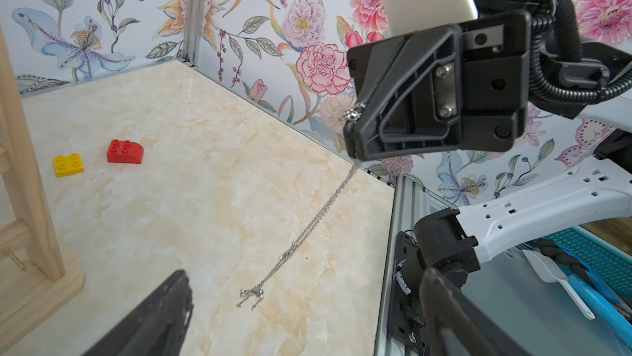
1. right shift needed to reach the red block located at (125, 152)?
No
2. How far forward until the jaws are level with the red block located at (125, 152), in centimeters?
Approximately 30.9 centimeters
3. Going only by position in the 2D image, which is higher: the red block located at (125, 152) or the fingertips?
The red block located at (125, 152)
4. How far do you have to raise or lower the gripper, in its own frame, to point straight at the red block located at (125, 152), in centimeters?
12.0 centimeters down
